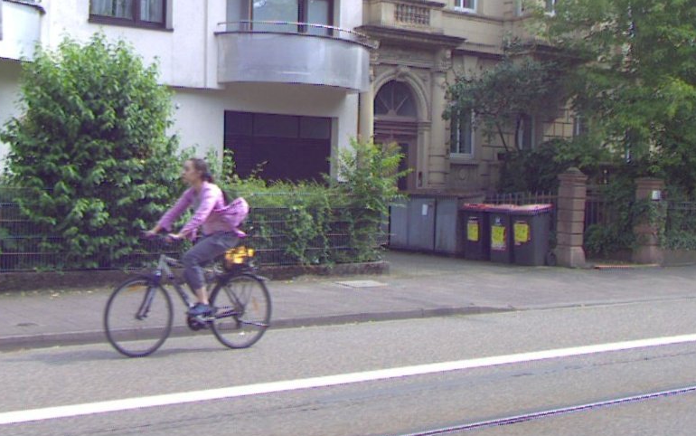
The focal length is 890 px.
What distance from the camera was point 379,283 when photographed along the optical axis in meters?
13.0

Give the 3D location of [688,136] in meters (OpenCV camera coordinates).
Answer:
(6.78, -1.64, 19.93)

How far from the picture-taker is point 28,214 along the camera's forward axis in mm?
10823

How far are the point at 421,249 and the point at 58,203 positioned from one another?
917cm

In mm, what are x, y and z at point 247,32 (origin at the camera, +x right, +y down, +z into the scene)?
(-2133, -3773, 18636)

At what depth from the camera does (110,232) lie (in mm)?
11450

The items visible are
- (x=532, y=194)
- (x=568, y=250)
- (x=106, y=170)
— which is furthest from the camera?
(x=532, y=194)

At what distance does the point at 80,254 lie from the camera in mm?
11292

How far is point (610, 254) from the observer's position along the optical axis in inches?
774

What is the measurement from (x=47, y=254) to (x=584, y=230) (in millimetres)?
12408

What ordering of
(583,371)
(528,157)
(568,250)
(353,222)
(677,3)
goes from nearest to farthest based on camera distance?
1. (583,371)
2. (353,222)
3. (568,250)
4. (677,3)
5. (528,157)

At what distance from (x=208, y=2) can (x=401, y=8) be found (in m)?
5.73

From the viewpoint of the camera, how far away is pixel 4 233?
35.0 ft

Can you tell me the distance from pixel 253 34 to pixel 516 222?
6385 mm

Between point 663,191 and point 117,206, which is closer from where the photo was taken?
point 117,206

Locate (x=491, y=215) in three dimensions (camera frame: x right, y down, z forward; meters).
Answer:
(2.64, -0.06, 17.92)

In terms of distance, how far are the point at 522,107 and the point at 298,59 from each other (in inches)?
220

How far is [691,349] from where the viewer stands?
9.12 metres

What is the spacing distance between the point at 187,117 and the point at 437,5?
8.28 meters

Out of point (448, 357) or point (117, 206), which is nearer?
point (448, 357)

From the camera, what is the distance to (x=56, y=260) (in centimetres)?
1116

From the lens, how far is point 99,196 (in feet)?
37.1

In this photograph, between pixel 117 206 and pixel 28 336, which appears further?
pixel 117 206
